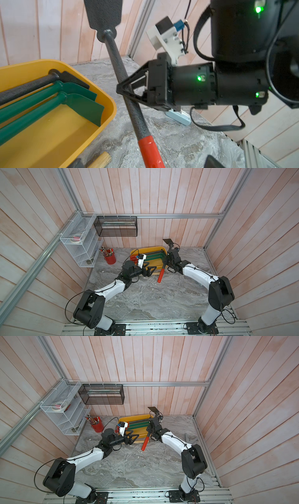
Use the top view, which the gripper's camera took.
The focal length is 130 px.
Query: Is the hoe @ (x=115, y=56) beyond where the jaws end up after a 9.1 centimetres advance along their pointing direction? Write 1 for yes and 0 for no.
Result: 1
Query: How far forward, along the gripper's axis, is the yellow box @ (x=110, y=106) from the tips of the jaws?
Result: The axial distance from the jaws to the yellow box @ (x=110, y=106) is 21.5 centimetres.
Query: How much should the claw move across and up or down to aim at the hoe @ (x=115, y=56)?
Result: Centering the claw on the hoe @ (x=115, y=56) means moving it 5.4 centimetres left and 2.3 centimetres up.
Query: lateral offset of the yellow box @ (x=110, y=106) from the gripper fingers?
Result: The left/right displacement of the yellow box @ (x=110, y=106) relative to the tool tip is 8.4 centimetres left.
